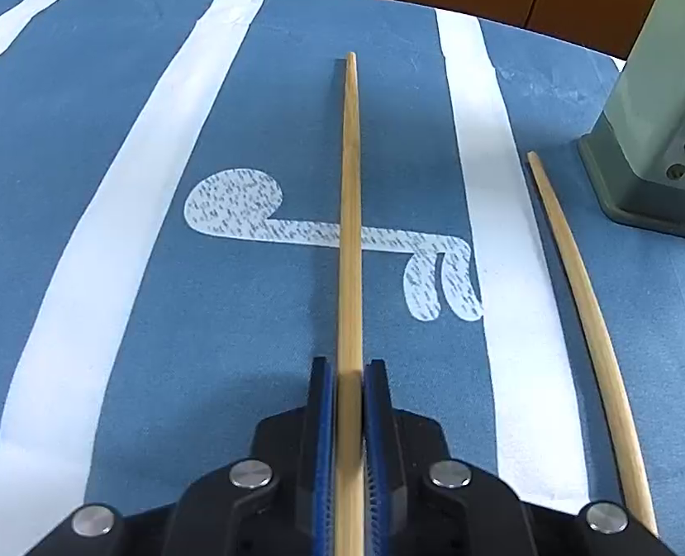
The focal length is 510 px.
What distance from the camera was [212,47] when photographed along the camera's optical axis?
22.4 centimetres

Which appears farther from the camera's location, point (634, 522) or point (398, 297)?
point (398, 297)

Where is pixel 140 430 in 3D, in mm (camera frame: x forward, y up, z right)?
(117, -39, -51)

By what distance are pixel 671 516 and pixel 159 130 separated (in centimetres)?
22.4

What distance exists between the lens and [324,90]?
21.3 cm

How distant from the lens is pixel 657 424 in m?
0.136

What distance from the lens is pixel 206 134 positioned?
18.5 centimetres

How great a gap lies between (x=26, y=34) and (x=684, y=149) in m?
0.325

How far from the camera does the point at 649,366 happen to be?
0.491 ft

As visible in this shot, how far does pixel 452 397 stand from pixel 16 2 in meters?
0.333

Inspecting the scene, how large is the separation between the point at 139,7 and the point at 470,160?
0.663 feet

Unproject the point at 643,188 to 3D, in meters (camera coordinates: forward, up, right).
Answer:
(0.179, 0.035, 0.123)

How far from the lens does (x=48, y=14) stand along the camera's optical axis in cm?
23.1

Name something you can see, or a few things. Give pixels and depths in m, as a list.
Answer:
- blue tablecloth [18,211]: 0.150 m
- bamboo chopstick [349,211]: 0.164 m

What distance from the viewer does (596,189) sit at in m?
0.200

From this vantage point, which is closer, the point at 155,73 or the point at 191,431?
the point at 191,431

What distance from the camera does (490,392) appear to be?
13.7 cm

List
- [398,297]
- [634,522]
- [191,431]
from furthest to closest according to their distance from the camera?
[398,297], [191,431], [634,522]
